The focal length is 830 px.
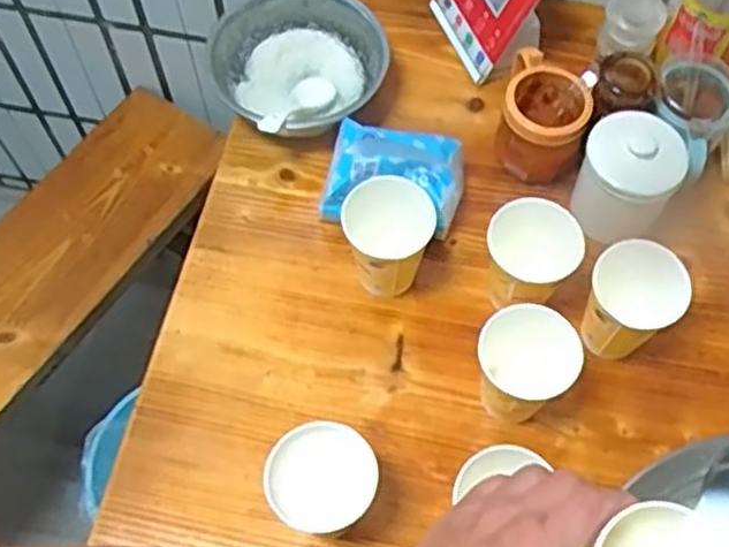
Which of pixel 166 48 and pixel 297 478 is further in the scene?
pixel 166 48

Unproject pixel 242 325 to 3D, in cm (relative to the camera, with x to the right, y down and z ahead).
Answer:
(-11.0, 4.6, 75.8)

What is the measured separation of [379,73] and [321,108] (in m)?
0.071

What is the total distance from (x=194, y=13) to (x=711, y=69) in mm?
683

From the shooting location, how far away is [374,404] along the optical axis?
2.395 ft

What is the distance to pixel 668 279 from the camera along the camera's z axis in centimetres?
66.2

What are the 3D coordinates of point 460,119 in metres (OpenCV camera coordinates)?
(0.101, -0.163, 0.867)

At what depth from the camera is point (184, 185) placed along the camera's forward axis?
117.2cm

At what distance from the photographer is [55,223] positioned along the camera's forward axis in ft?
3.720

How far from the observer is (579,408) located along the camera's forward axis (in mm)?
722

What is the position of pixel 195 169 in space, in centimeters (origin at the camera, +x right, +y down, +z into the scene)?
(-23.8, -14.6, 117.4)

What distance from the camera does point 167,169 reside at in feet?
3.912

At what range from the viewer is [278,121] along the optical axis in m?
0.781

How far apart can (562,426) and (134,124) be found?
32.04 inches

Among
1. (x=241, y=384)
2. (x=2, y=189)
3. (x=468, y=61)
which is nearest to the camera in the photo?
(x=241, y=384)

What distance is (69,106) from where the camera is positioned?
53.33 inches

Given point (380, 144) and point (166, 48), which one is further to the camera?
point (166, 48)

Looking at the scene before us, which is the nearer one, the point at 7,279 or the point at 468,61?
the point at 468,61

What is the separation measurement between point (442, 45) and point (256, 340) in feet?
1.356

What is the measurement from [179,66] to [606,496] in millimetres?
969

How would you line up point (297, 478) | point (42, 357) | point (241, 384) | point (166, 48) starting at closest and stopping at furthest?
point (297, 478) → point (241, 384) → point (42, 357) → point (166, 48)

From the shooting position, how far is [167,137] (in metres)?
1.224

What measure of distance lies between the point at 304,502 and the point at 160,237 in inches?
25.36
